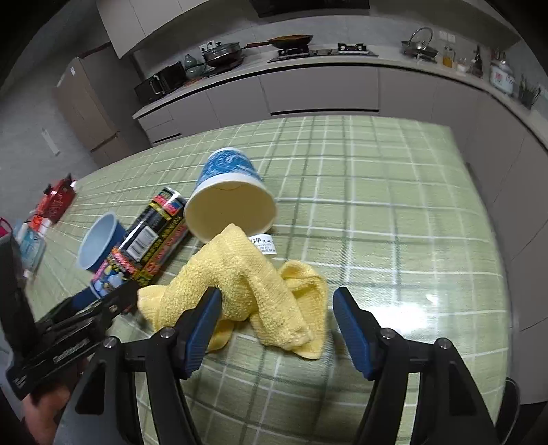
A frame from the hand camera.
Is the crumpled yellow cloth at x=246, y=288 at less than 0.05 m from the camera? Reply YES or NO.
NO
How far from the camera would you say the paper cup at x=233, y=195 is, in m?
~0.148 m
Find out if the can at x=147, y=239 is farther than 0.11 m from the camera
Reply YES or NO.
YES
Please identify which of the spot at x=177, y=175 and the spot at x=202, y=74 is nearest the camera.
the spot at x=177, y=175
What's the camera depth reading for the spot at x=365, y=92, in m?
~1.025 m
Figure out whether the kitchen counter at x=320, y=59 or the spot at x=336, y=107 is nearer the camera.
the kitchen counter at x=320, y=59
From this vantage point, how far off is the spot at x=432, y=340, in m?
~0.102 m
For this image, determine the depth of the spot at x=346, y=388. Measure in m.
~0.103 m
